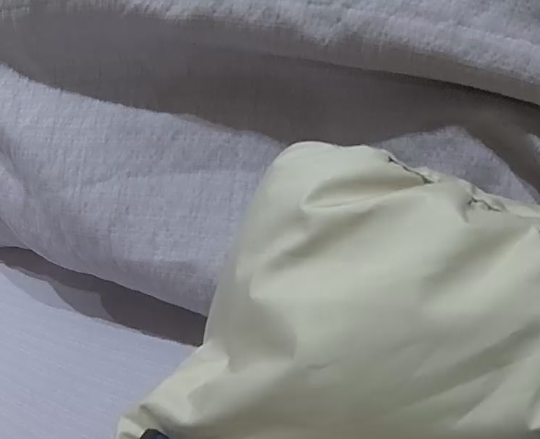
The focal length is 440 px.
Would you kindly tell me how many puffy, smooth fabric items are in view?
There is one puffy, smooth fabric item in view.
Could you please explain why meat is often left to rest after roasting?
Resting lets the juices settle back through the meat, so less is lost when it is carved.
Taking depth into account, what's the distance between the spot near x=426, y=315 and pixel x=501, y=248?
2.1 cm
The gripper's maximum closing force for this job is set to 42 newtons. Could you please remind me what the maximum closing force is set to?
The maximum closing force is set to 42 newtons.
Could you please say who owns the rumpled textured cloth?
Sorry, I can't tell from a photo.
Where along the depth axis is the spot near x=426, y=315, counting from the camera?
7.4 cm
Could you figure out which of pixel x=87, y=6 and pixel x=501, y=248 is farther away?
pixel x=87, y=6
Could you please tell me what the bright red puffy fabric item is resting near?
The puffy fabric item is actually pale yellow-green rather than bright red, and it is next to a greyish-white cloth.
